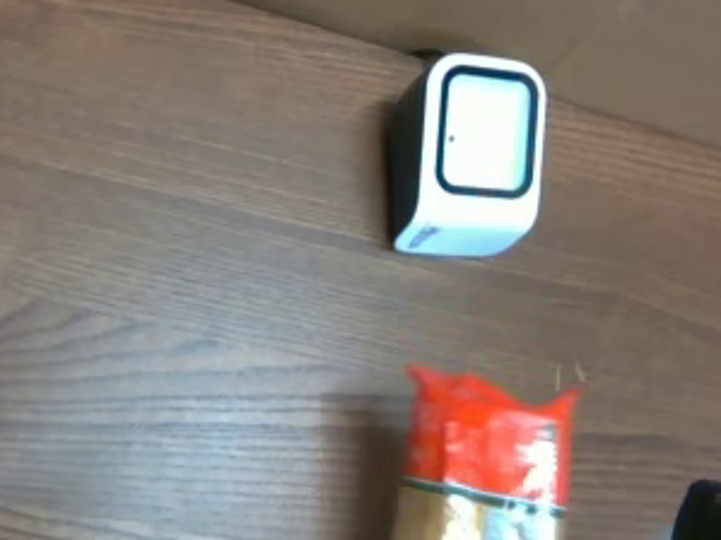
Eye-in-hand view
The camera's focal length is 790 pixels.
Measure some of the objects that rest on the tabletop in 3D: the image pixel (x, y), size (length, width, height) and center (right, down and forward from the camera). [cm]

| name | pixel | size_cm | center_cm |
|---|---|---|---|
| white cube device | [464, 145] | [11.8, 9.1, 9.1] | [6.8, -7.2, 55.9] |

